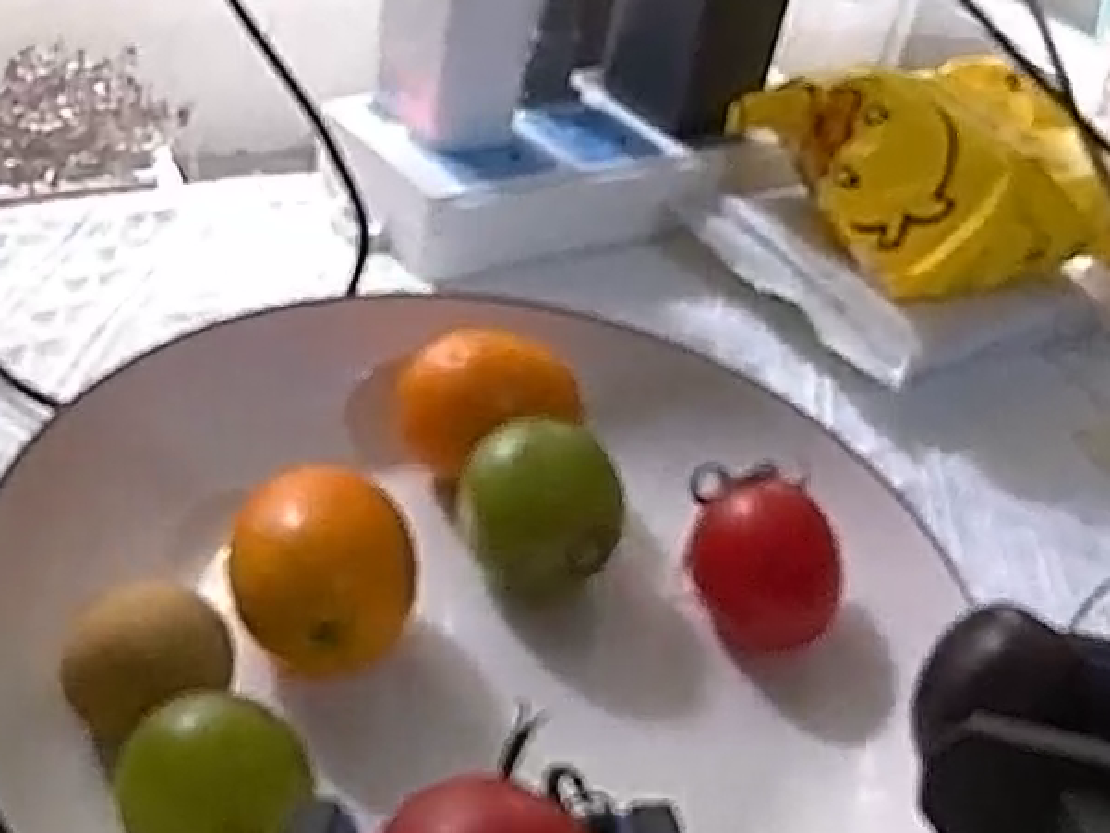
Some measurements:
Input: Is there more horizontal room between the brown kiwi and the right edge of the photo than between it and the left edge?
1) no 2) yes
Output: 2
Input: Picture this frame reflected across its vertical center line. On which side of the brown kiwi, right or left, does the small red tomato @ x=765, y=567 land?
1) left 2) right
Output: 1
